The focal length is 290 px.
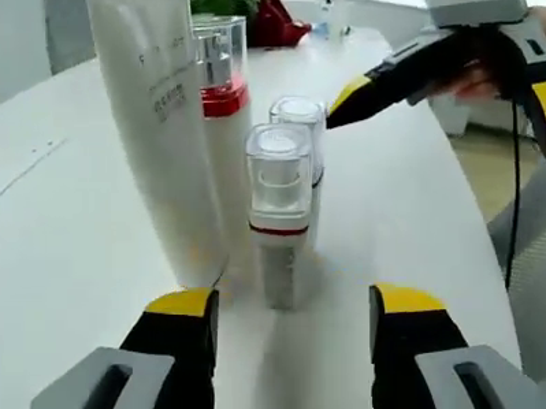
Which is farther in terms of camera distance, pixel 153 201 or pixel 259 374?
pixel 259 374

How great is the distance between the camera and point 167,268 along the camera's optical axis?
215mm

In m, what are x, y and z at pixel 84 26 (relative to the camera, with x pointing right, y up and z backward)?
(-2.103, 1.777, -2.194)

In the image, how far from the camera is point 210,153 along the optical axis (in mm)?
156

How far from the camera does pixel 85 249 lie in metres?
0.22

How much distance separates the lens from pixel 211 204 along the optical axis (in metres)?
0.15

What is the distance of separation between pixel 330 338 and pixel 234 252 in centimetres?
9.2

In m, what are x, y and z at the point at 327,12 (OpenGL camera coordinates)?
(0.252, 0.894, -1.134)

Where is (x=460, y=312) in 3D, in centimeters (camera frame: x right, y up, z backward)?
(13.4, -8.6, -17.2)

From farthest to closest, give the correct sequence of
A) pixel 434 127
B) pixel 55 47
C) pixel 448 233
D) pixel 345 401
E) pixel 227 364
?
pixel 55 47, pixel 434 127, pixel 448 233, pixel 227 364, pixel 345 401

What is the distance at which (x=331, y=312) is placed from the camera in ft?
0.61

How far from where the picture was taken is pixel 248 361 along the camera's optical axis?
16.2 centimetres

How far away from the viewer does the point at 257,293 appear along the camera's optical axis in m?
0.20

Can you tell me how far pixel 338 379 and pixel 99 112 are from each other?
0.55 m

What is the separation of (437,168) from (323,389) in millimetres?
279

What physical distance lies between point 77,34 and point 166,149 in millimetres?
3521

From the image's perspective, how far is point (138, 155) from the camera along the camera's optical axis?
0.10 m

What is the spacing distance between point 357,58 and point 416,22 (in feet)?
5.43

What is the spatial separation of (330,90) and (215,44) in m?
0.43

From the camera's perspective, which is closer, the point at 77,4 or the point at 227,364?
the point at 227,364

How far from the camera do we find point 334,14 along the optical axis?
44.46 inches

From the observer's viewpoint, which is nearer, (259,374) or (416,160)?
(259,374)

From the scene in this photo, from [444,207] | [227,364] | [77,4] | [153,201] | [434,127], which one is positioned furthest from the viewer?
[77,4]
